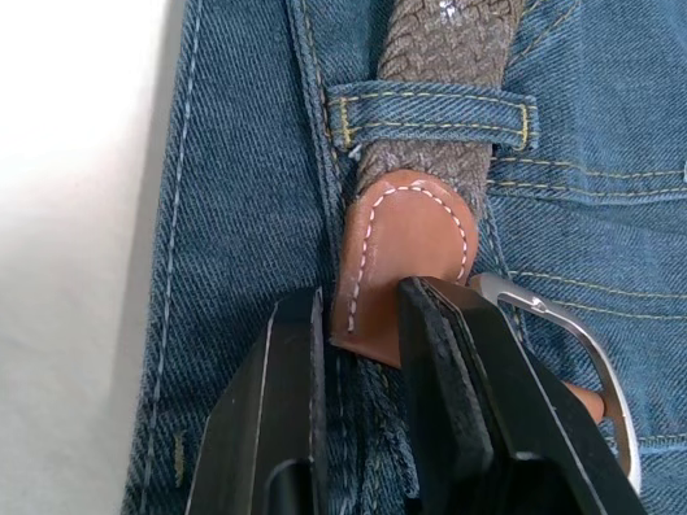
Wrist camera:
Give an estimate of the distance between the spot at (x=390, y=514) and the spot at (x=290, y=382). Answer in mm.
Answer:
40 millimetres
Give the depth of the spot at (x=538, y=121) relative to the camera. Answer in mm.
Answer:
120 millimetres
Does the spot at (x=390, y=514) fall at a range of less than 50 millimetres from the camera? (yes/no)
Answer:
no
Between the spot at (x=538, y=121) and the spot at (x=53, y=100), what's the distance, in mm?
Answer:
103 millimetres
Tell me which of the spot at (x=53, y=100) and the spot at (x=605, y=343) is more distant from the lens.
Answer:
the spot at (x=605, y=343)
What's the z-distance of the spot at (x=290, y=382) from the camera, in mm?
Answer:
66 millimetres
